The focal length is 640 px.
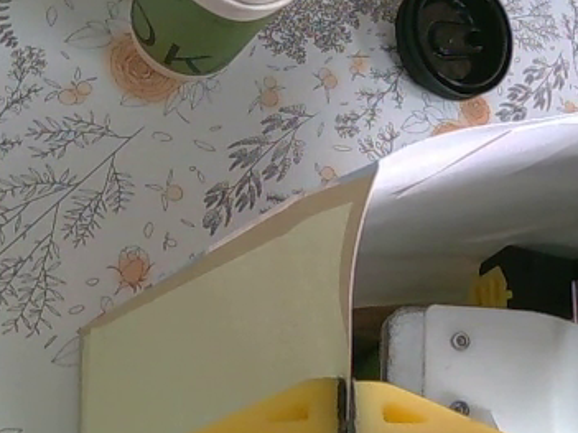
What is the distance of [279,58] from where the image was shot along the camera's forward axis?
41.7 cm

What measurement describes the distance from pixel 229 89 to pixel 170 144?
0.177 feet

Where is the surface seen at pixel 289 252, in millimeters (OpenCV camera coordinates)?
(0, 8, 140)

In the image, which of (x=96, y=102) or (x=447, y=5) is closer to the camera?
(x=96, y=102)

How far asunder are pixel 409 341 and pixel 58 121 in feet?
0.80

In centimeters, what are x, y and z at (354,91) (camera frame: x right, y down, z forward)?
(4.5, -8.6, 43.4)

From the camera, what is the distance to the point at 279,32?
1.385 ft

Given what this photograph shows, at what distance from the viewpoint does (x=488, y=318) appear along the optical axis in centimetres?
19.1

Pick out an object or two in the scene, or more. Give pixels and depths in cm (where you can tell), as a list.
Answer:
- loose black lid (455, 33): 45.6 cm
- paper bag (229, 326)

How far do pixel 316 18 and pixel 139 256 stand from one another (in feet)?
0.68

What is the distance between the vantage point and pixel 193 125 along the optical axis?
15.02 inches

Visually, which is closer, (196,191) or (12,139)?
(12,139)

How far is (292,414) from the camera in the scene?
8.3cm

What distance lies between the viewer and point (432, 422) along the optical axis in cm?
7.8

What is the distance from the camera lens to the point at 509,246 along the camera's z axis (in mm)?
238

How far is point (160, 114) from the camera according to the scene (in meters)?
0.38

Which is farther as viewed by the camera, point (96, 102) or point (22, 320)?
point (96, 102)

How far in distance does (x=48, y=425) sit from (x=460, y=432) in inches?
11.12
